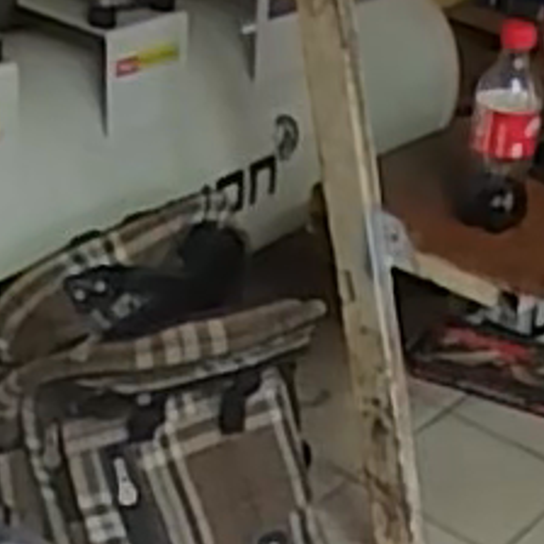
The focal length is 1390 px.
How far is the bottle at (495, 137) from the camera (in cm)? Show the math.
Edge pixels: (521, 19), (489, 231)
Real size ≈ 19.6 cm
Apparent size = √((521 - 489)² + (231 - 19)²) = 214 px
Distance = focal length · real size / apparent size = 1390 · 19.6 / 214 = 127.3 cm
